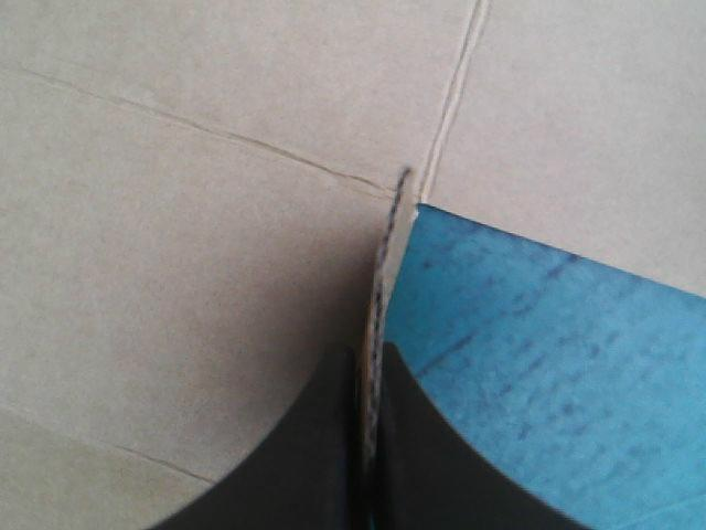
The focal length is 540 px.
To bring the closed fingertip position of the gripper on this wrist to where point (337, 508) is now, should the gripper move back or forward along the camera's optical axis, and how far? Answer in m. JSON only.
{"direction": "back", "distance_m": 0.059}

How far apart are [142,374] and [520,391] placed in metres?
0.122

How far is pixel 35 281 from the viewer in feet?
0.594

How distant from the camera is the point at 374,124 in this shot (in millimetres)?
165

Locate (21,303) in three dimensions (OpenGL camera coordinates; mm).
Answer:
(-109, -21, -182)

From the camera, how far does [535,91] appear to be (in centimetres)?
16.0

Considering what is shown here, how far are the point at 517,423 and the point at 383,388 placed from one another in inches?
3.73

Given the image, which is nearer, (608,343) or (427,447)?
(427,447)

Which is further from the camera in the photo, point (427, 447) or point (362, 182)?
point (362, 182)

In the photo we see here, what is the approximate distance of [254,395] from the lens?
179mm

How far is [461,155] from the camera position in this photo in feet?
0.539

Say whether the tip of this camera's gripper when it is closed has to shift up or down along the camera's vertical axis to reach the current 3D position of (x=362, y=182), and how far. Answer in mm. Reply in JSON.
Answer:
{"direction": "up", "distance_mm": 50}

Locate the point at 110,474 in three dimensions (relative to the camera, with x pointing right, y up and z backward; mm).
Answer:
(-81, -79, -185)

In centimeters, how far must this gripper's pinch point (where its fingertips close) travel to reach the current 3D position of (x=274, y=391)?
6.4

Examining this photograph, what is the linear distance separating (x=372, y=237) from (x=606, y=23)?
90mm

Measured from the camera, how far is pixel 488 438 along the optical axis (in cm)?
17.5

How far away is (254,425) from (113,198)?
0.087 m

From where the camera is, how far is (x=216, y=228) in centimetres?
17.4

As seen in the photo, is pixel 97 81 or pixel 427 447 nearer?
pixel 427 447

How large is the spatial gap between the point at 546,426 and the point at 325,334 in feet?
0.246

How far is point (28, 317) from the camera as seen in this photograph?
0.183 m

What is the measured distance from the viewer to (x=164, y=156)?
173 mm

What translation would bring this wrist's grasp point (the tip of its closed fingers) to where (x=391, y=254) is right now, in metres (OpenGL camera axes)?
(0.011, 0.027, -0.048)

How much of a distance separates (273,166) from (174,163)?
3.2 centimetres

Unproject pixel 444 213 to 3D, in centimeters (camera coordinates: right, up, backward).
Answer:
(2.8, 0.8, -16.8)
